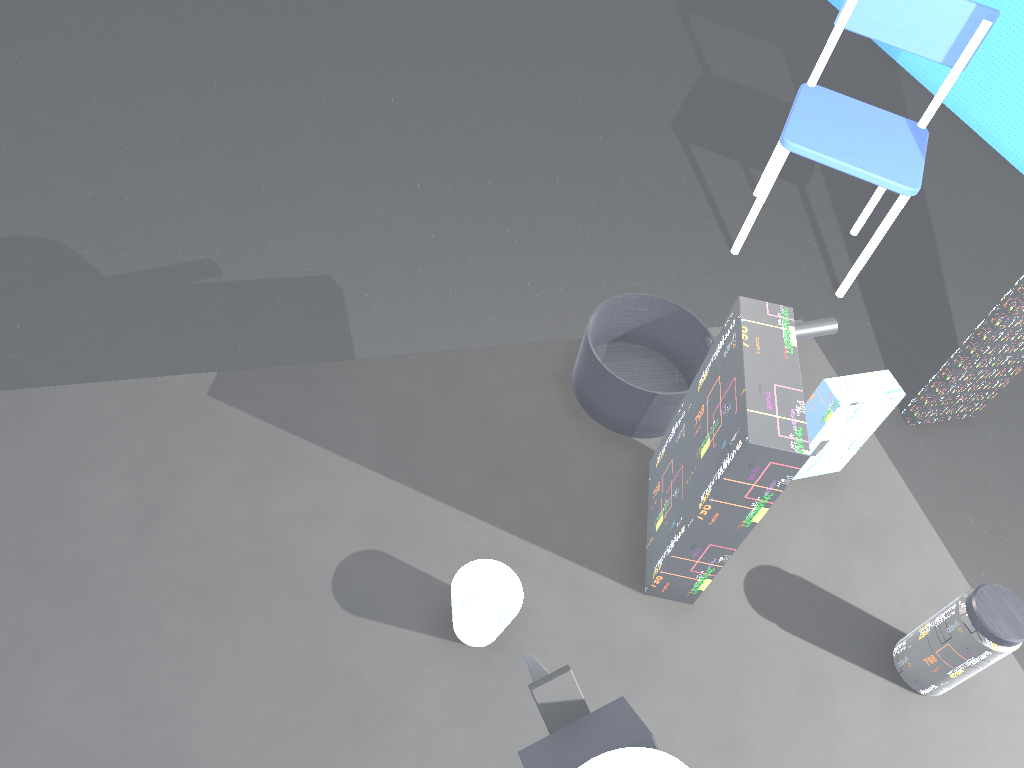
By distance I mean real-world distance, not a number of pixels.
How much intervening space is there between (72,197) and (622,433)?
7.034 ft

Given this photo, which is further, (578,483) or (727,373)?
(578,483)

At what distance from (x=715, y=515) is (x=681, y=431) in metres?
0.151

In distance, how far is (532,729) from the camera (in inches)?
31.83

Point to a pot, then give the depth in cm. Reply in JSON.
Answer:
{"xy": [646, 359], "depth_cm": 114.4}

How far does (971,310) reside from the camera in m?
2.893

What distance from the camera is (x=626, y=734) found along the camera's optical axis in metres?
0.332

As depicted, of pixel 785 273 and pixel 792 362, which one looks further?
pixel 785 273

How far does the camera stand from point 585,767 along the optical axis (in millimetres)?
315

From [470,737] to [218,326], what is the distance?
1742mm

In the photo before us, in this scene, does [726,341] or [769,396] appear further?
[726,341]

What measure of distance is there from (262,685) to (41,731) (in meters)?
0.189

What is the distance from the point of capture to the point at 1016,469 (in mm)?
2450

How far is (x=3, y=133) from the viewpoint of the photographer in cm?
261.9

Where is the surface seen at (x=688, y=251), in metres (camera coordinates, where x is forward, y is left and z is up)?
(2.832, -0.604, 0.453)

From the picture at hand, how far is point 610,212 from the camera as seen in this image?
289.4cm

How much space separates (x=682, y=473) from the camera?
874mm

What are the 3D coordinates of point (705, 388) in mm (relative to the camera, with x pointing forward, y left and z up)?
(857, -200, -5)
